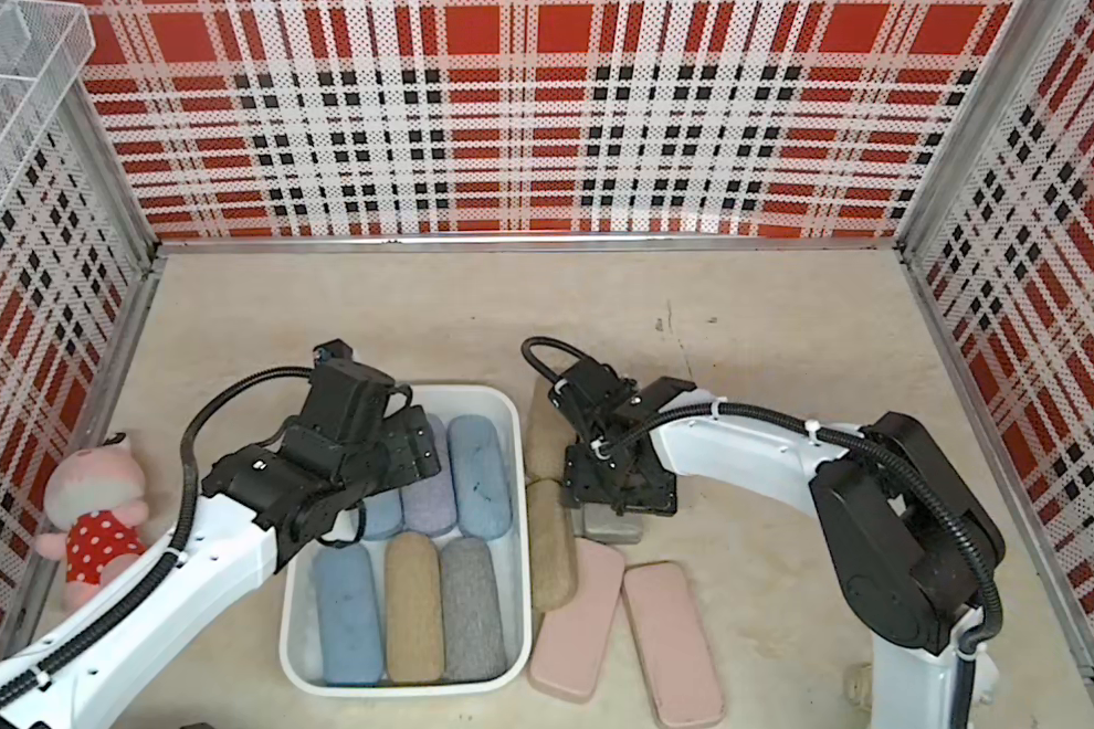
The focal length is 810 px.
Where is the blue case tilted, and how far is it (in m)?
(380, 513), 0.918 m
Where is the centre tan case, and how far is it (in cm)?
(413, 610), 84.4 cm
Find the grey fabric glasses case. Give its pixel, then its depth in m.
(473, 650), 0.818 m
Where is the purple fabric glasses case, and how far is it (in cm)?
(429, 507), 92.2 cm
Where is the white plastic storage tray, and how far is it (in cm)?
(511, 405), 96.5 cm
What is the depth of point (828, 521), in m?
0.52
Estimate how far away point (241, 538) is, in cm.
53.4
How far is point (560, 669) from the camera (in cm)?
81.7
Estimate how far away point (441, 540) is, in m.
0.92
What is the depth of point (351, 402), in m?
0.62
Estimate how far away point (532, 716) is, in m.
0.82
